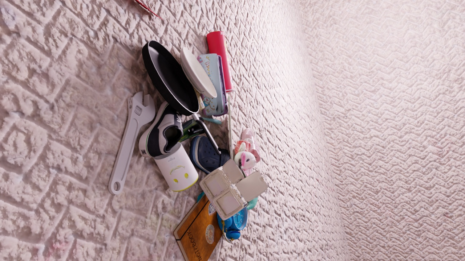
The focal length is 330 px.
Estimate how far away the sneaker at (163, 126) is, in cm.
87.5
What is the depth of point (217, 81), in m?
1.109
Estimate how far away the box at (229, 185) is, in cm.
96.6
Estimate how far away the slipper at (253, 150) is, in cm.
134.7
